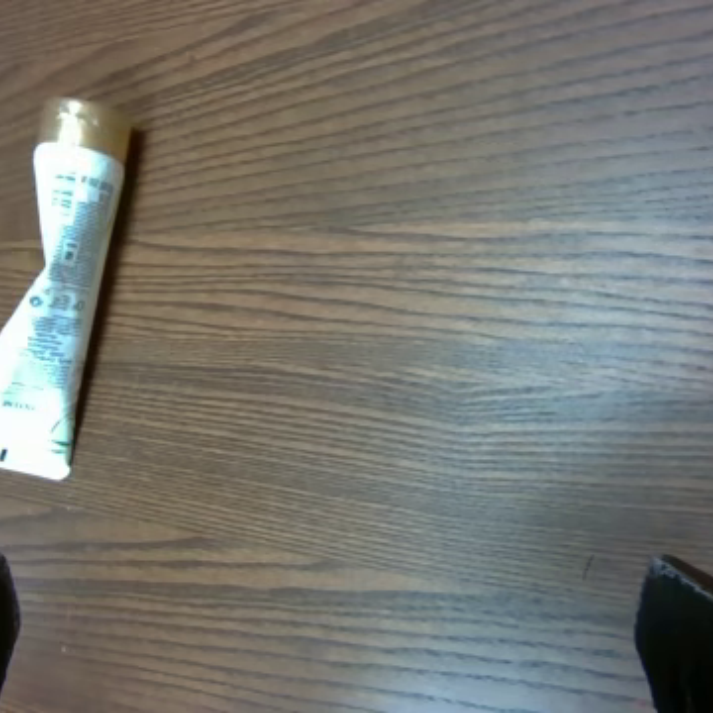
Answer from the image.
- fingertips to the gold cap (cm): 31.2
